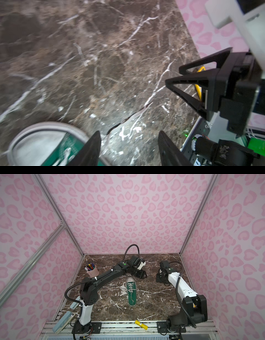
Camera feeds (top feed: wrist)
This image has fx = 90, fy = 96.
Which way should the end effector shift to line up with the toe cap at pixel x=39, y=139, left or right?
Left, I think.
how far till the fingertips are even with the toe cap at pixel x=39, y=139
The toe cap at pixel x=39, y=139 is 37 mm ahead.
